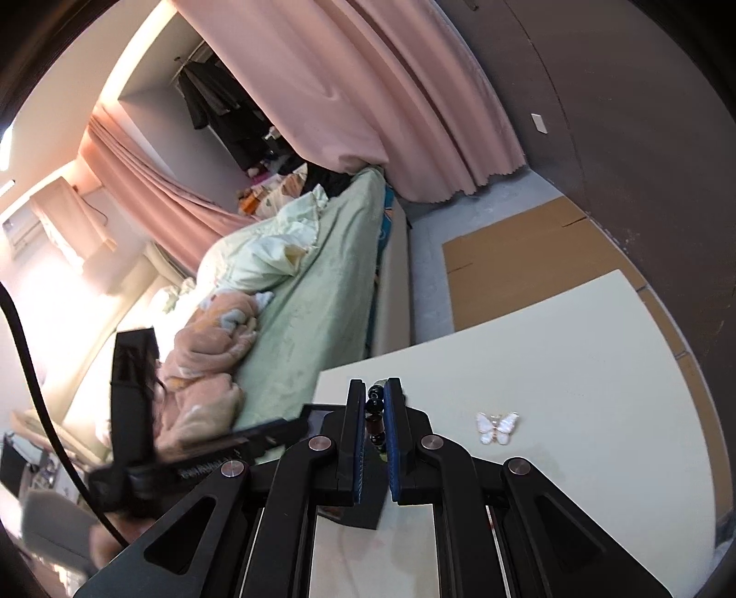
Camera distance of the surface at <315, 267>? In mm, please. Answer: 764 mm.
What is the depth value of the surface at <482, 94>? In mm, please. Answer: 1005 mm.
Guess how far the surface at <485, 257> is from the lens. In mm, please. Answer: 1063 mm.
Range to the surface at <197, 425>? In mm, please. Answer: 423 mm.
distance from camera to the surface at <521, 428>? In mm, please. Answer: 210 mm.
depth check: the surface at <590, 308> vs the surface at <300, 404>, which is farther Answer: The surface at <300, 404>.
